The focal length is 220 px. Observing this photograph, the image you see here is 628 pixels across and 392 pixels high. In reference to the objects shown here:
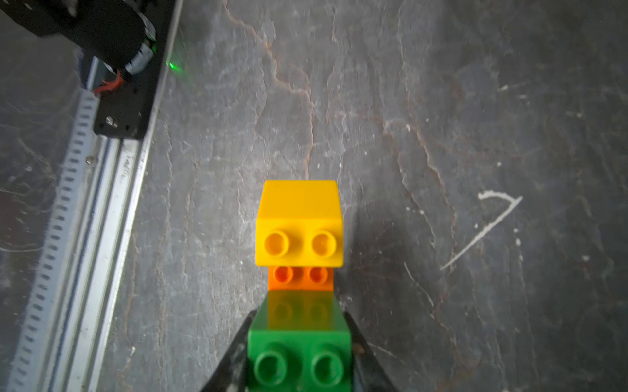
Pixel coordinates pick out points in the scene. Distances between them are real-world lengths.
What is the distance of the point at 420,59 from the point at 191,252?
0.253 meters

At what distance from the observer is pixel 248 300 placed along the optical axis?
0.188 m

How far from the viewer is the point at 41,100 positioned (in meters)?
0.292

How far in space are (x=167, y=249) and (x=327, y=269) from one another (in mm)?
185

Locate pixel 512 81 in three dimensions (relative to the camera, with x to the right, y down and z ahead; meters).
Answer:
(0.152, -0.078, 0.159)

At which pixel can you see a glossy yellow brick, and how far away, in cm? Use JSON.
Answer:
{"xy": [299, 220], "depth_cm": 8.2}

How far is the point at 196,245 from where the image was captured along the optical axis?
0.682ft

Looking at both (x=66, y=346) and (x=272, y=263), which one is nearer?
(x=272, y=263)

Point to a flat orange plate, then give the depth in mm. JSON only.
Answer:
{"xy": [301, 280], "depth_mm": 96}

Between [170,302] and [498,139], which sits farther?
[170,302]

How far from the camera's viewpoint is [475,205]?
0.510ft

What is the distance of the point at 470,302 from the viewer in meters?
0.149

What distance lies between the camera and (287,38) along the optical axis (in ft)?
0.691

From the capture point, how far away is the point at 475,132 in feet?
0.529

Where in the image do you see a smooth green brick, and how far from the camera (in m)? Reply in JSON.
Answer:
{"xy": [299, 359], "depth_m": 0.068}

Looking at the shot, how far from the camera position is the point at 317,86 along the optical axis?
0.197m

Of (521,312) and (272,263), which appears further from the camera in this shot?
(521,312)

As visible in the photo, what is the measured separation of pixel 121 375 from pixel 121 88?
277 millimetres

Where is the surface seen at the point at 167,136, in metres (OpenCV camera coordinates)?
(-0.142, -0.059, 0.233)

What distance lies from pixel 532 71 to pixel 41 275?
50.1 centimetres
